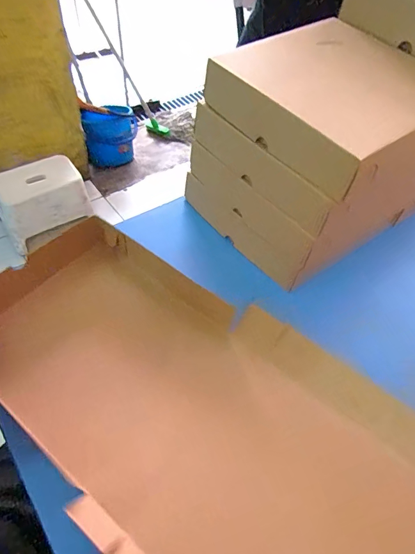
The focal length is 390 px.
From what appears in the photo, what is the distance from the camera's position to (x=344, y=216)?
1.404 ft

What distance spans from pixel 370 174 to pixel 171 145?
6.028 feet

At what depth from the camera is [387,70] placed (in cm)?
44.4

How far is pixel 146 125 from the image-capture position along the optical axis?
7.234 ft

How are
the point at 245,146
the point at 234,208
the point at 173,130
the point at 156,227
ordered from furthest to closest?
the point at 173,130 → the point at 156,227 → the point at 234,208 → the point at 245,146

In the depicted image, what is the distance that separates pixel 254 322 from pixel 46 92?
130.8cm

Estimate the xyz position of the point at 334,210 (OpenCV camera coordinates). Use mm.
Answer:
(129, -68, 406)

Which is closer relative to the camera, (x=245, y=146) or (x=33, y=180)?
(x=245, y=146)

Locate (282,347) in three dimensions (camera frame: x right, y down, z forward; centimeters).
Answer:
(8.4, 7.9, 44.4)

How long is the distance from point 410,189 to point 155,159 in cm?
158.8

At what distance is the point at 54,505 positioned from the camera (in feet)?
1.124

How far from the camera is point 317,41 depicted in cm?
45.6

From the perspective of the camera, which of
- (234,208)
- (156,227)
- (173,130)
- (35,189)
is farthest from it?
(173,130)

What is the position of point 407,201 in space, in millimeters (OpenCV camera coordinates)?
(281, -106, 562)

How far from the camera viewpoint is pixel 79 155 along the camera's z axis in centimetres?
162.7

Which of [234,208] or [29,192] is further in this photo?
[29,192]

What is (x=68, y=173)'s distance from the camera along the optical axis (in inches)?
56.57

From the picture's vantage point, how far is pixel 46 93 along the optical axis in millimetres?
1366

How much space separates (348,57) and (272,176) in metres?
0.151

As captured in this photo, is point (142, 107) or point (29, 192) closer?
point (29, 192)

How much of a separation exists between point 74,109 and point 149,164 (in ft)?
1.795

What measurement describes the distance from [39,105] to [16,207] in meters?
0.378

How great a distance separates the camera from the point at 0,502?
0.487 m
